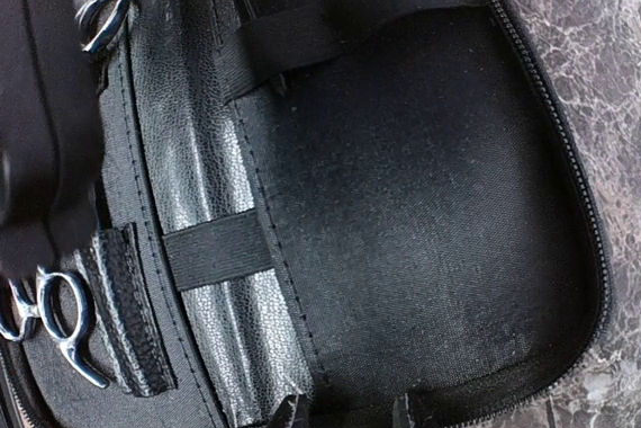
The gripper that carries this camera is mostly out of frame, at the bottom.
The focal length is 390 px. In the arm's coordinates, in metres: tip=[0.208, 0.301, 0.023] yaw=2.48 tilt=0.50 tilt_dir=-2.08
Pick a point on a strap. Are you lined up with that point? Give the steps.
Strap: pixel (313, 34)
Spot straight below the gripper: (352, 403)
Offset right in the picture ≈ -0.009 m
Offset up in the picture ≈ 0.103 m
Picture right, in the arm's axes = (cos(yaw), sin(yaw)) = (cos(2.48), sin(2.48)) = (-0.789, 0.614)
Picture up, in the arm's axes = (-sin(yaw), cos(yaw)) = (-0.614, -0.789)
Move = offset right × picture right + offset up × picture up = -0.009 × (-0.789, 0.614) + 0.103 × (-0.614, -0.789) = (-0.056, -0.087) m
Target = tip + move = (0.208, 0.301) + (-0.056, -0.087) = (0.152, 0.214) m
Distance to move = √((-0.056)² + (-0.087)²) = 0.103 m
Lined up (within 0.02 m)? 0.103 ≥ 0.02, so no
